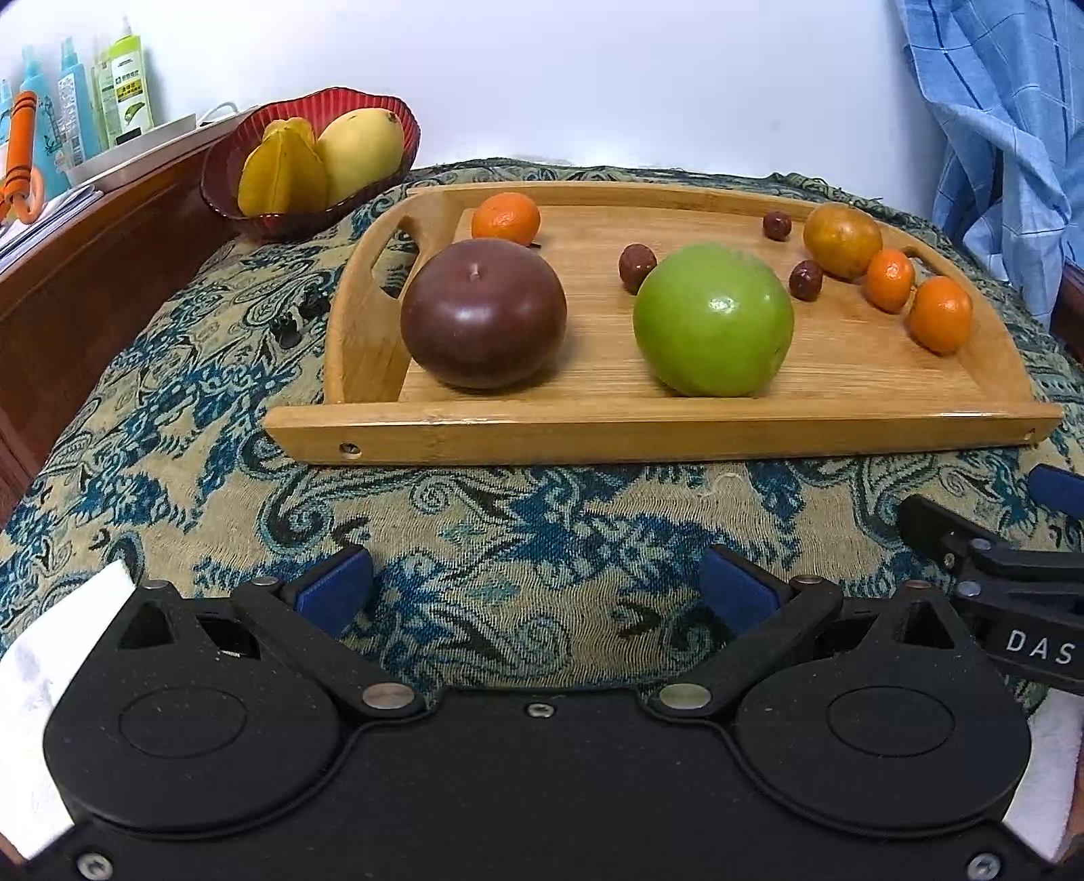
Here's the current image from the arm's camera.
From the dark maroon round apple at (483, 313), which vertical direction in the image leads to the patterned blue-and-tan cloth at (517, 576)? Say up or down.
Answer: down
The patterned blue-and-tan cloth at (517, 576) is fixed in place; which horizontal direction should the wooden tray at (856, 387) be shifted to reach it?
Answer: left
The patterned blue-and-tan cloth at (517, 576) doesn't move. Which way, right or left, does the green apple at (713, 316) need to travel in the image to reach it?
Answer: left
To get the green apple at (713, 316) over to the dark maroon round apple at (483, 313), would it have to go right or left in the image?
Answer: left
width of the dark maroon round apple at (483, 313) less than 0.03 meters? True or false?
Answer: false
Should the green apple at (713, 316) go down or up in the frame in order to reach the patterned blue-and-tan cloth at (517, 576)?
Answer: down
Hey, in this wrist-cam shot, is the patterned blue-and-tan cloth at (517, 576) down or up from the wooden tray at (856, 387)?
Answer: down
